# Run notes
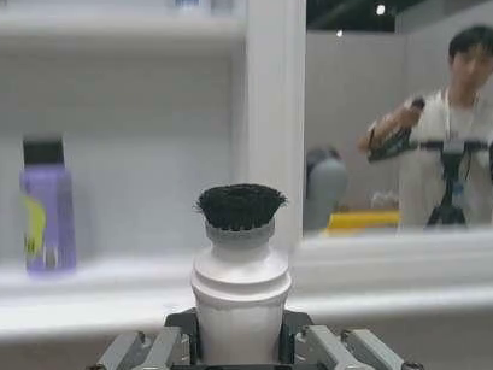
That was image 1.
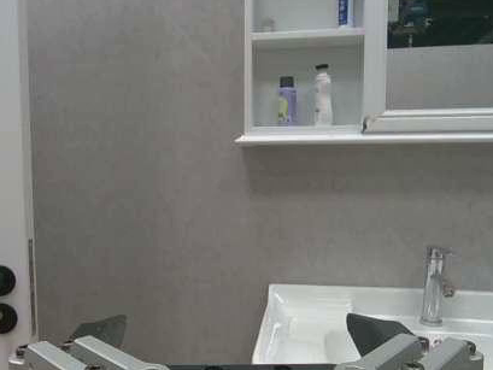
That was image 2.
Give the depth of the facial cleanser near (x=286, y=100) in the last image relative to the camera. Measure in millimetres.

1157

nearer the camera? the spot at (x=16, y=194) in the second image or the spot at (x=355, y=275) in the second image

spot at (x=16, y=194) in the second image

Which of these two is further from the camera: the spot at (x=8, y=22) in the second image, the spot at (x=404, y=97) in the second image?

spot at (x=404, y=97) in the second image

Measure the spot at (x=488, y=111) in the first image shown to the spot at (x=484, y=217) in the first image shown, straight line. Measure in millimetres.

105

